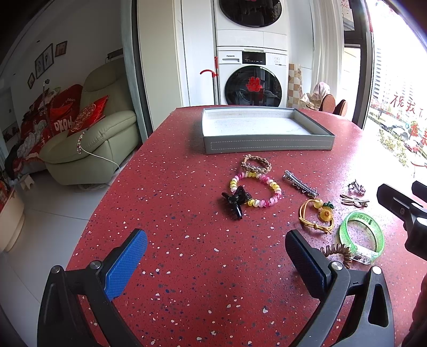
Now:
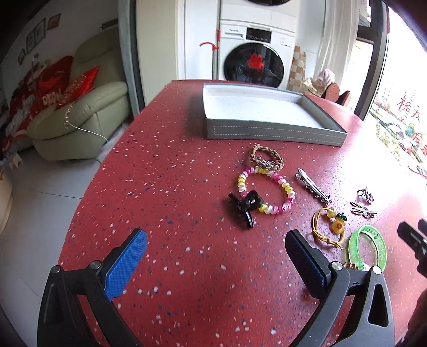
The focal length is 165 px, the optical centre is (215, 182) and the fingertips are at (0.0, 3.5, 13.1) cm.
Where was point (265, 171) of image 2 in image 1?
[254, 174]
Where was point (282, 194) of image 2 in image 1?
[270, 192]
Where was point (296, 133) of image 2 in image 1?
[285, 142]
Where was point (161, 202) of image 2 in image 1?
[166, 203]
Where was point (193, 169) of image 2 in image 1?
[194, 178]
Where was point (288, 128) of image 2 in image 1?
[277, 138]
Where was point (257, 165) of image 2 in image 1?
[247, 170]
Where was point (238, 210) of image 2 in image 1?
[229, 204]
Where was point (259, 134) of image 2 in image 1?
[250, 146]
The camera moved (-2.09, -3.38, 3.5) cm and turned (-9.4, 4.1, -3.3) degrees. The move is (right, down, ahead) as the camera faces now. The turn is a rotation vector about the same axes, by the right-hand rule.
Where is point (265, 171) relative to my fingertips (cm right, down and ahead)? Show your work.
In image 1: (254, 174)
Lens distortion: small
Corrected for the turn = (254, 174) rotated by (9.4, -4.1, 3.3) degrees = (244, 149)
Parallax in y = 149 - 171 = -22 px
Pixels from centre = 149 - 182 = -33 px
Depth = (focal length · move down - pixels from centre · move ahead) / parallax = (165 · (-3.38) - (-33) · 3.5) / (-22) = (-557.7 - (-115.5)) / (-22) = -442.2 / (-22) = 20.1 cm
Right of the camera ≈ 6.4 cm
Down from the camera ≈ -1.4 cm
From the fingertips = (right, down, depth) - fingertips = (6.4, -1.4, 20.1) - (0.0, 3.5, 13.1) = (6.4, -4.9, 7.0) cm
Between the fingers? no
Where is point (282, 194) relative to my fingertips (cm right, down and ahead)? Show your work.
In image 1: (270, 192)
Lens distortion: small
Corrected for the turn = (270, 192) rotated by (9.4, -4.1, 3.3) degrees = (257, 168)
Parallax in y = 168 - 194 = -26 px
Pixels from centre = 168 - 182 = -14 px
Depth = (focal length · move down - pixels from centre · move ahead) / parallax = (165 · (-3.38) - (-14) · 3.5) / (-26) = (-557.7 - (-49)) / (-26) = -508.7 / (-26) = 19.6 cm
Right of the camera ≈ 8.4 cm
Down from the camera ≈ 1.6 cm
From the fingertips = (right, down, depth) - fingertips = (8.4, 1.6, 19.6) - (0.0, 3.5, 13.1) = (8.4, -1.9, 6.5) cm
Between the fingers? no
